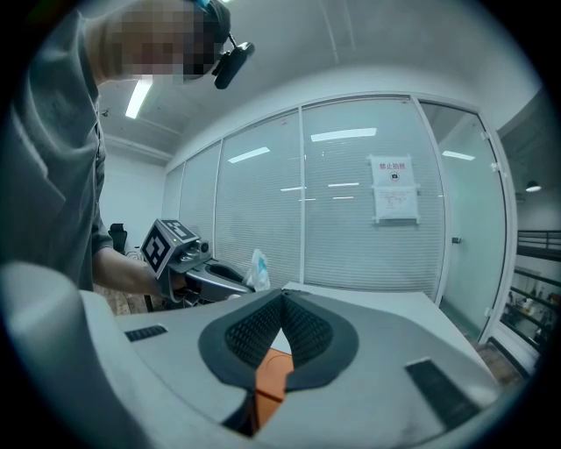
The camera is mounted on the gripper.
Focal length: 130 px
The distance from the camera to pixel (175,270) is 5.7 in.
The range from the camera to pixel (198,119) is 76.4 in.
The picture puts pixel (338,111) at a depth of 35.9 in.
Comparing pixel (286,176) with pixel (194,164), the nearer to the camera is pixel (286,176).
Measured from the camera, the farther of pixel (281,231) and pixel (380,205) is pixel (281,231).
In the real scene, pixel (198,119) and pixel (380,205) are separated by 125.7 in, point to point.
